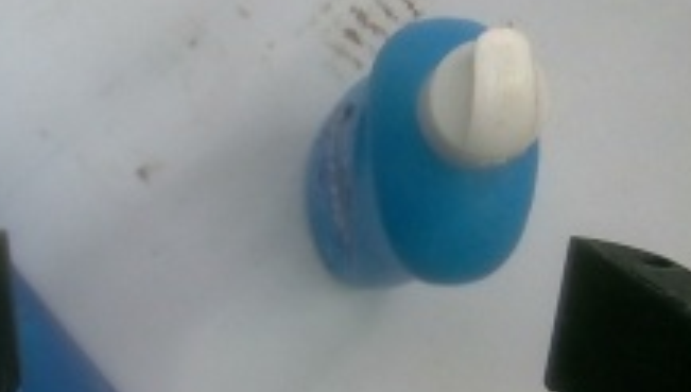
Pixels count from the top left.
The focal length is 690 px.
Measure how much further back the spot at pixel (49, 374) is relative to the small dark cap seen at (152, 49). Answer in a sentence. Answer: No small dark cap in view, so I can't say.
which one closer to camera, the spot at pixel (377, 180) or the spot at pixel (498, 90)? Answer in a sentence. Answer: For the spot at pixel (377, 180) versus the spot at pixel (498, 90), closer to the camera is the spot at pixel (498, 90).
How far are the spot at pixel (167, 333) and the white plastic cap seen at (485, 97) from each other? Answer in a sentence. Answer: The distance from the spot at pixel (167, 333) to the white plastic cap seen at (485, 97) is 22.7 cm.
